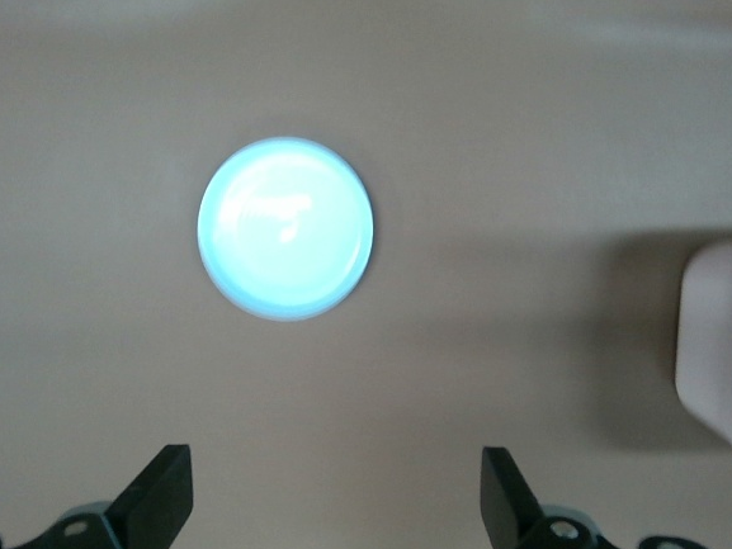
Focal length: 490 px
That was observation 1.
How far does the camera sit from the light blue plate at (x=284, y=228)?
52.9 centimetres
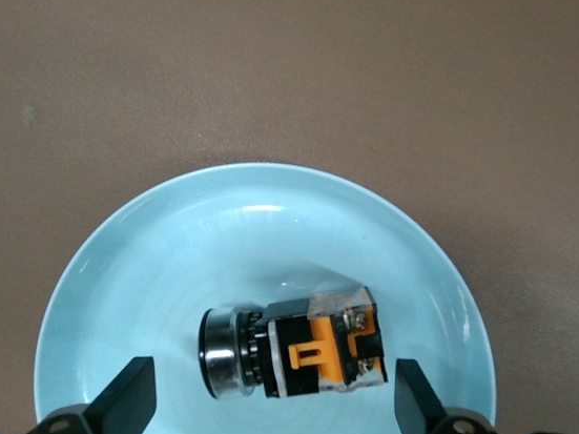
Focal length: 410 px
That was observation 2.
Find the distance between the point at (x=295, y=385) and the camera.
14.2 centimetres
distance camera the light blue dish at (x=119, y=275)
17.1 centimetres
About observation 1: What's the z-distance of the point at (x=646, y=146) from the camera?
52.0 centimetres
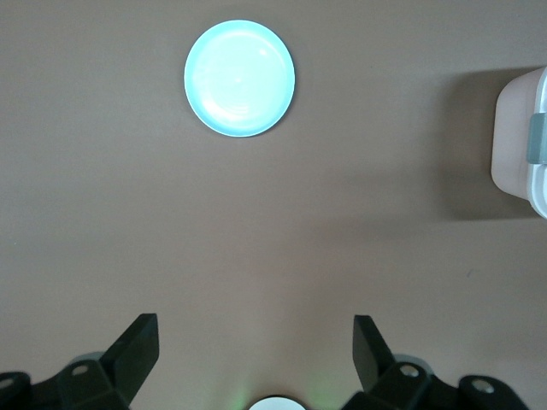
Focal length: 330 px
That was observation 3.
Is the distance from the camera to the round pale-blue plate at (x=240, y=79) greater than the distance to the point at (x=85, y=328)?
no
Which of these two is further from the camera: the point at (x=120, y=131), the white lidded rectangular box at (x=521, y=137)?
the point at (x=120, y=131)
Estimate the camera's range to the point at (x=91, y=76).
57.3 centimetres
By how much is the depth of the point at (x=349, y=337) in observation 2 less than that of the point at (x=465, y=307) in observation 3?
49.5 centimetres
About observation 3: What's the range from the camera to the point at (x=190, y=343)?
67.7 centimetres
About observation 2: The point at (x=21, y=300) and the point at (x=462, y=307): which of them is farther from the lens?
the point at (x=21, y=300)
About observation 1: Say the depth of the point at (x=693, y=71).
51.1 centimetres
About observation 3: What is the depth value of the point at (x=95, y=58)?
56.6 centimetres
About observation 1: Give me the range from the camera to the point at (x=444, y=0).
50.9 centimetres
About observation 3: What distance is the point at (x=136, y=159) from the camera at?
60.1 centimetres
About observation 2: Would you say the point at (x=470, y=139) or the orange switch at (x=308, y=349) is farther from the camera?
the point at (x=470, y=139)
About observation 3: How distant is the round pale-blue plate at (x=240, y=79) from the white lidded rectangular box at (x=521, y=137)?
43.8 centimetres
